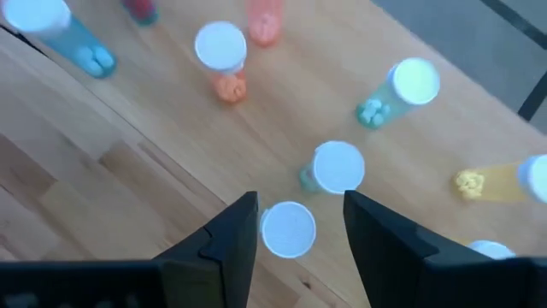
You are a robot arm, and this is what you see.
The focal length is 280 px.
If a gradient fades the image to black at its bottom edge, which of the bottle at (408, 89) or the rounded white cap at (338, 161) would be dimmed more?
The rounded white cap

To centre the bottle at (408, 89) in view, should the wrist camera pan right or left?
Right

